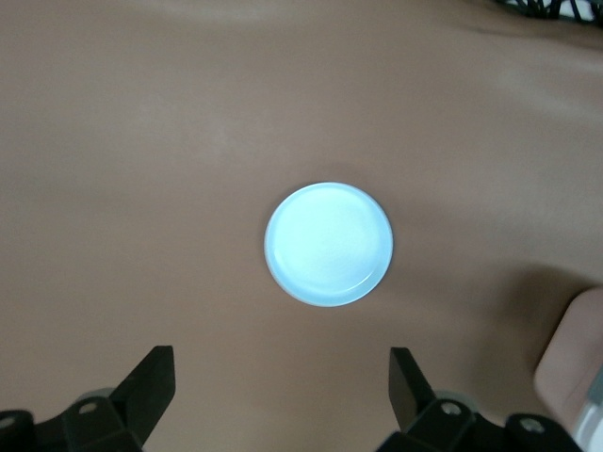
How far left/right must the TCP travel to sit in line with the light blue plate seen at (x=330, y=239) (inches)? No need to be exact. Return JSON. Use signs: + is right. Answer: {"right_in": 2}
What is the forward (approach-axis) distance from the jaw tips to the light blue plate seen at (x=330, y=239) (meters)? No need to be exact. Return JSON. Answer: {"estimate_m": 0.39}
